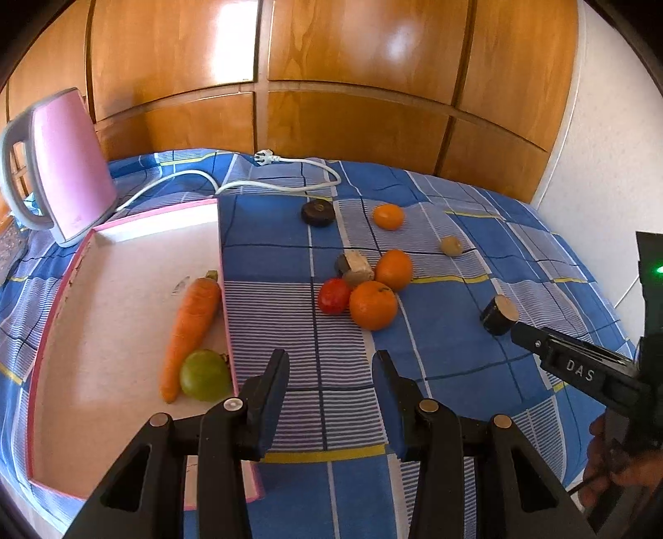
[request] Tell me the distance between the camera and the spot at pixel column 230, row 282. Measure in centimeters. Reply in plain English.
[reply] Seen from the camera, the spot at pixel column 230, row 282 lies at a depth of 21.9 cm.
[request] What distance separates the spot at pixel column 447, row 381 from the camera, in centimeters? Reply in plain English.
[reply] The distance from the camera to the spot at pixel column 447, row 381 is 17.2 cm.
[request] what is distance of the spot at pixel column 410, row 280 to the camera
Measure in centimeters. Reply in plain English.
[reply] Judging by eye, the spot at pixel column 410, row 280 is 22.4 cm from the camera.
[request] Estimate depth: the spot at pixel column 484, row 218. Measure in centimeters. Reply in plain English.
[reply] Seen from the camera, the spot at pixel column 484, row 218 lies at a depth of 37.3 cm.
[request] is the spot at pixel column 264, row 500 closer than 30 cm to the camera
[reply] Yes.
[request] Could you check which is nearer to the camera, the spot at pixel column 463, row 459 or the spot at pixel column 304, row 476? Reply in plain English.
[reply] Of the two, the spot at pixel column 463, row 459 and the spot at pixel column 304, row 476, the one nearest the camera is the spot at pixel column 463, row 459.
